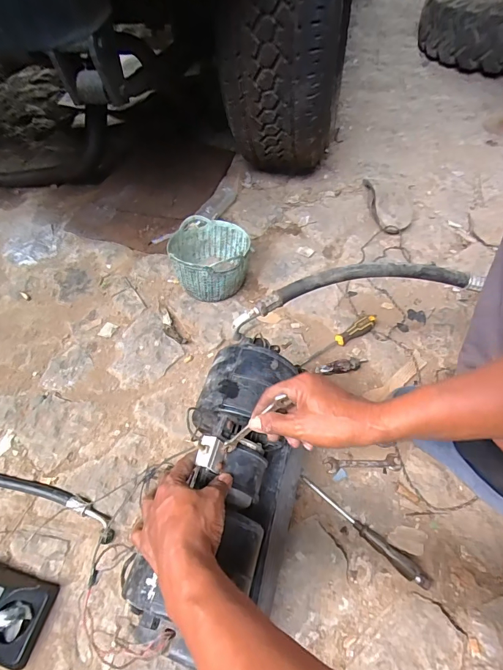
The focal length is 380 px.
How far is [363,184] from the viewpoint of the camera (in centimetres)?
116.7

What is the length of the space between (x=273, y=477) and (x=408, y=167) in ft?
3.761

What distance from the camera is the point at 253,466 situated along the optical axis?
0.458 m

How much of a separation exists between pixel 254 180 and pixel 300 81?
16.72 inches

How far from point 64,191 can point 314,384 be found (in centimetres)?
111.5

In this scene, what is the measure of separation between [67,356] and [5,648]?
0.504m

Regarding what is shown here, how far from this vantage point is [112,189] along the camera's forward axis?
1.173 meters

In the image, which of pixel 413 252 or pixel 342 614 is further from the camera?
pixel 413 252

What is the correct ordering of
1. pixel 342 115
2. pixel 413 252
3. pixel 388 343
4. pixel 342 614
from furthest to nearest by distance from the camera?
1. pixel 342 115
2. pixel 413 252
3. pixel 388 343
4. pixel 342 614

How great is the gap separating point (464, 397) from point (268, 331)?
573 millimetres

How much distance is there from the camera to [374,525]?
0.640m

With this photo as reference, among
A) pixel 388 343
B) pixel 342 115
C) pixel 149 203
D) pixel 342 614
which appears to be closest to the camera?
pixel 342 614

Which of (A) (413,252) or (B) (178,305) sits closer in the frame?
(B) (178,305)

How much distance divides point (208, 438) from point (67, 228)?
2.939ft

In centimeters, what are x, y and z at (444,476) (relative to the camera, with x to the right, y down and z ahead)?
(33.7, 24.7, 66.2)

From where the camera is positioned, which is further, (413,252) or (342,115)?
(342,115)

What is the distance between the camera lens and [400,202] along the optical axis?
1.079 meters

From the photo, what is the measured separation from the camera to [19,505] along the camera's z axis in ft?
2.200

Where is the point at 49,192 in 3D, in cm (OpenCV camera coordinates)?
(-61.9, -43.9, 116.4)

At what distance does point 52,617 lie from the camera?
578mm

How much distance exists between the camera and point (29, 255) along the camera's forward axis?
3.338ft

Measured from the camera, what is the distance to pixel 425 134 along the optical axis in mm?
1360

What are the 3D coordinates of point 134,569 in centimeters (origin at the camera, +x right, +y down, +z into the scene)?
(-12.0, 24.1, 38.9)
